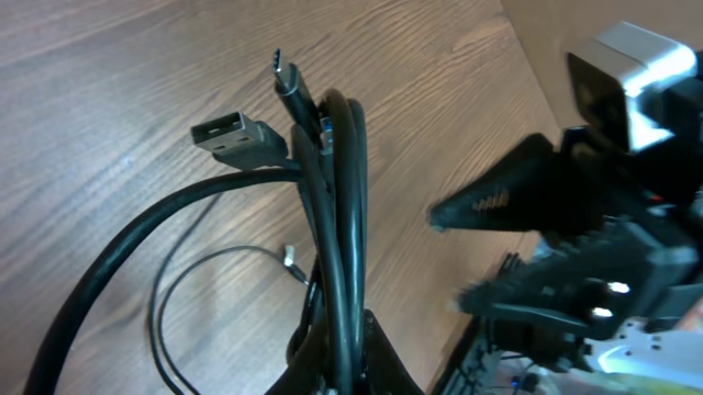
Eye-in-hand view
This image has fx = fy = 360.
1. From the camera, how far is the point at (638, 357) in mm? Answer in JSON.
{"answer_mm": 388}
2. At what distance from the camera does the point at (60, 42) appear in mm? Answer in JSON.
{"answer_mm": 314}
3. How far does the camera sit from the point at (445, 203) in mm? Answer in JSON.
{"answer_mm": 210}
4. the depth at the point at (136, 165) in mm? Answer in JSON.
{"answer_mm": 335}
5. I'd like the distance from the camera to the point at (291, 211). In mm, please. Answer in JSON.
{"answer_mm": 423}
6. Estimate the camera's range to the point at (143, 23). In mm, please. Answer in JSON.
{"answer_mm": 355}
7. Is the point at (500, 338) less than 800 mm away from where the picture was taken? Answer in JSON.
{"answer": true}
